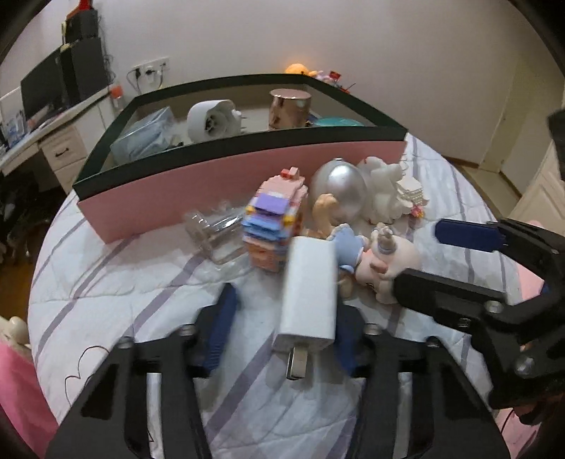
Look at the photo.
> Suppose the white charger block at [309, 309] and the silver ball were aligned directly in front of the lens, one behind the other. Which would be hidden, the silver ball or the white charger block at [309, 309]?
the silver ball
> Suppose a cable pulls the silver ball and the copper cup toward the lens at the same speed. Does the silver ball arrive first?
yes
